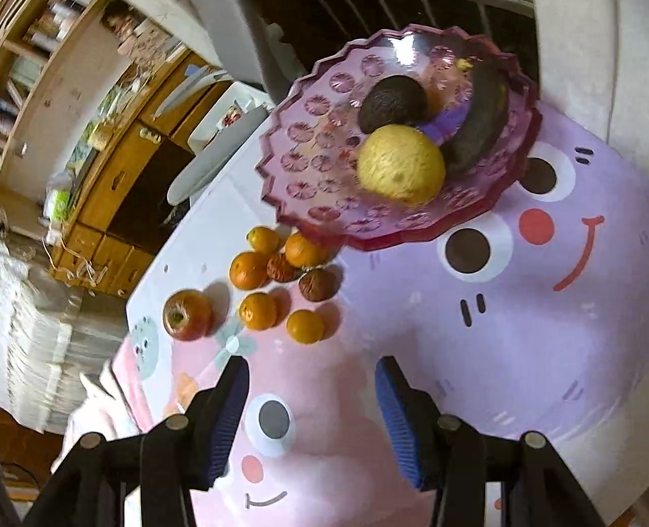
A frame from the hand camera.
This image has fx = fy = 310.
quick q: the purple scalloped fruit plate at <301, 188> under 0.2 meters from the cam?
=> No.
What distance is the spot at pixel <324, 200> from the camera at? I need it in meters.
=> 0.290 meters.
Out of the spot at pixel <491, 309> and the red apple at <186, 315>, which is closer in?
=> The spot at pixel <491, 309>.
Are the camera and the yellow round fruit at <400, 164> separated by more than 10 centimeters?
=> Yes.
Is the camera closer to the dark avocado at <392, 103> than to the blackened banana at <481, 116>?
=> No.
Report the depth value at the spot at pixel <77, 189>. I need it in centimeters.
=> 101.1 centimeters.
